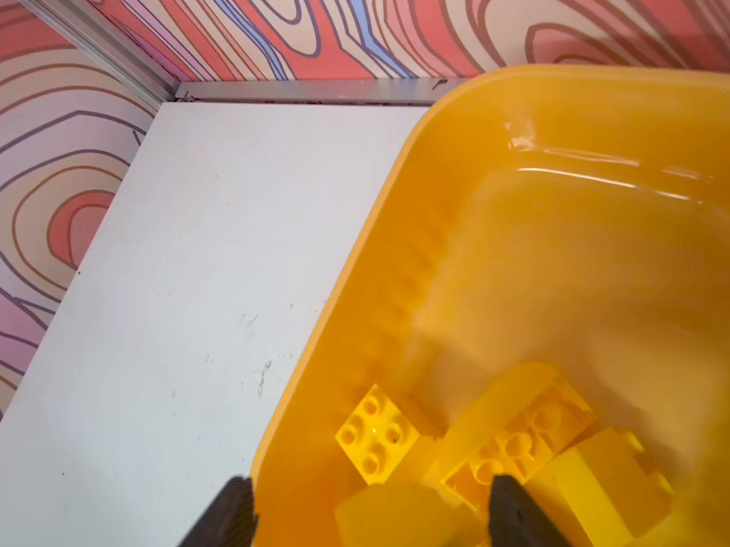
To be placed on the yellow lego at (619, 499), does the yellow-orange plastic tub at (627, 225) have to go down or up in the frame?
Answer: down
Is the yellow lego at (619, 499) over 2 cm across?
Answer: yes
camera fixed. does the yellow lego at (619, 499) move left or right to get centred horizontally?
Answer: left
